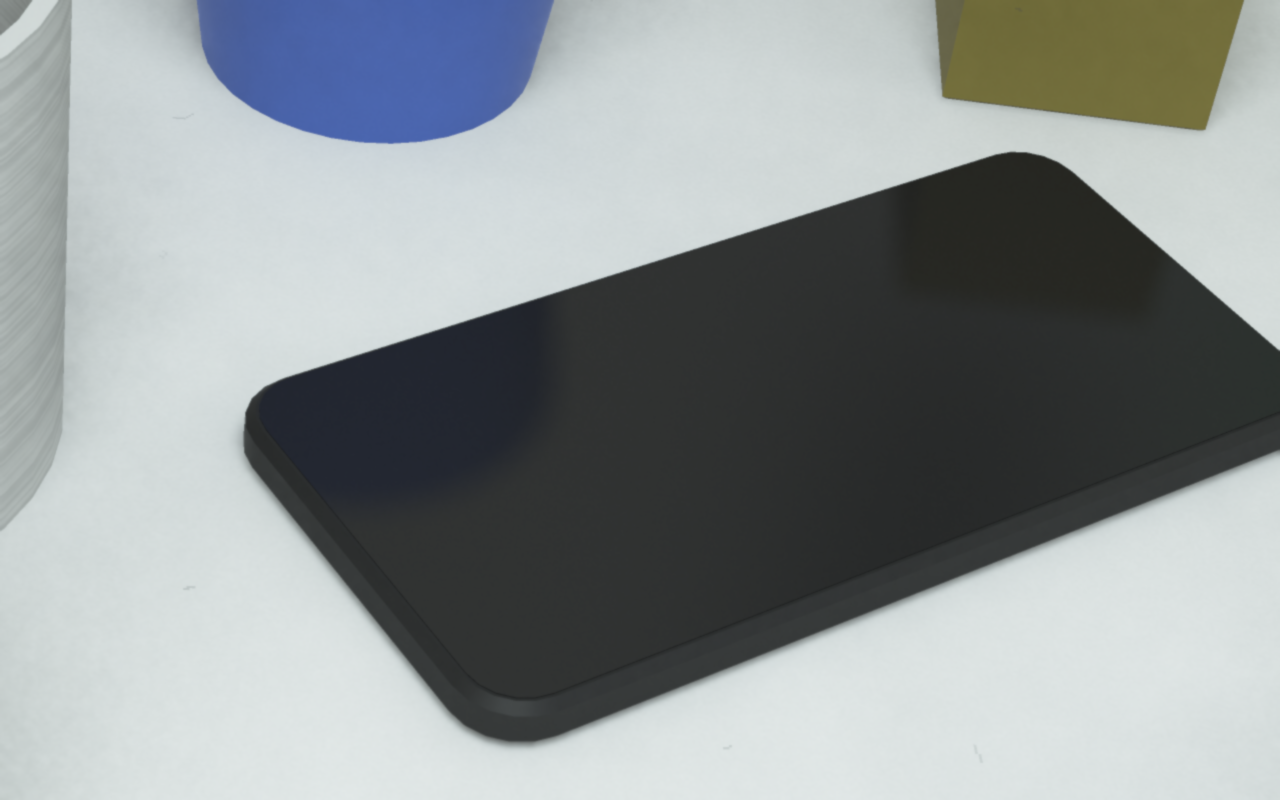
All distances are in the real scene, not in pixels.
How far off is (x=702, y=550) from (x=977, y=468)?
1.93 inches

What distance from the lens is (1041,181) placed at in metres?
0.552

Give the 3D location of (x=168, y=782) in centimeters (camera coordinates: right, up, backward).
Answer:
(-6.3, -5.1, -43.3)

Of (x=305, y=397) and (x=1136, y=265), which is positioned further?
(x=1136, y=265)

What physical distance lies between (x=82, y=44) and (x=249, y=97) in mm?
33

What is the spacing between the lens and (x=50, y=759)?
1.423 feet

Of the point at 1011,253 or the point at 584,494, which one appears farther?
the point at 1011,253

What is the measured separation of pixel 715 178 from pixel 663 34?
43 mm

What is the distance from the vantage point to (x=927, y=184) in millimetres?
547

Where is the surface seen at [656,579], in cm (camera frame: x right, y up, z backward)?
(0.2, -2.6, -46.4)

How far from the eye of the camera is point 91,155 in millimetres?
536

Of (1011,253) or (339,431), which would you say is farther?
(1011,253)

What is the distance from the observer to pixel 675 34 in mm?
587

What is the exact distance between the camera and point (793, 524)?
0.477 m

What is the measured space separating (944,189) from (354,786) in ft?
0.547

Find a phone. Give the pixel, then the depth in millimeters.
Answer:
(759, 438), 491 millimeters

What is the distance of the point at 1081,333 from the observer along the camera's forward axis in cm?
52.1

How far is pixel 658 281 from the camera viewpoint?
1.697 feet
